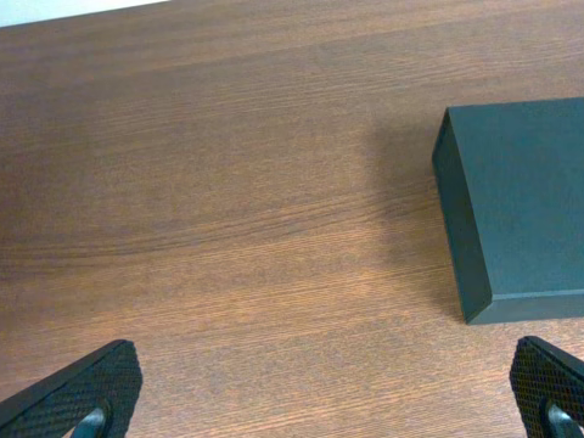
Does the surface at (287, 191) lie beyond 30 centimeters of the camera? Yes or no?

Yes.

What depth would a depth sensor at the camera report for the surface at (570, 402)?

7.0 centimeters.

Tell me the distance between the camera and the surface at (469, 218).

31.4 centimeters.

quick q: the surface at (465, 365) farther from cam than the surface at (420, 135)? Yes or no?

No.

What's the depth to the surface at (259, 303)?

38.0 centimeters.

From this vantage point, how far off is the surface at (332, 107)?

47.7 centimeters.

